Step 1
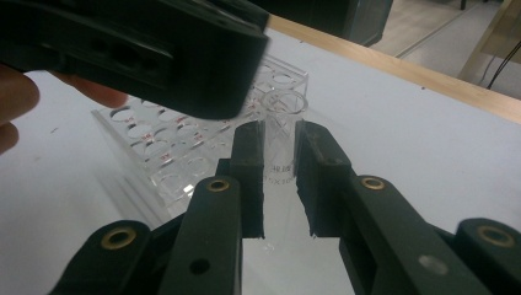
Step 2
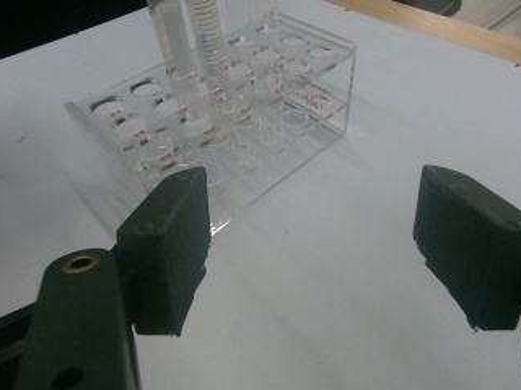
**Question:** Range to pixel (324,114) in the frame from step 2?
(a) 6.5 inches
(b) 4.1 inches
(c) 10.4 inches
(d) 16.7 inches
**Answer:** c

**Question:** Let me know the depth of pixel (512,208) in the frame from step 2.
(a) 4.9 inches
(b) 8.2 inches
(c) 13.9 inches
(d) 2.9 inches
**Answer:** d

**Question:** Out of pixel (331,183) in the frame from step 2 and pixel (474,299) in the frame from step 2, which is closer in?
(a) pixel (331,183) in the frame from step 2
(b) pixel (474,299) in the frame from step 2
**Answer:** b

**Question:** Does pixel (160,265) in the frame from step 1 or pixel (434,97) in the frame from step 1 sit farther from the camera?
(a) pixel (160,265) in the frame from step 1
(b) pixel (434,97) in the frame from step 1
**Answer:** b

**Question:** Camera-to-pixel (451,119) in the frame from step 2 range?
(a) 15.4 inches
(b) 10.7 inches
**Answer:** b

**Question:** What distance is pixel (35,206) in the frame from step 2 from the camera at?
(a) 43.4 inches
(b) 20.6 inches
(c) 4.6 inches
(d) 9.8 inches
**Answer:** d

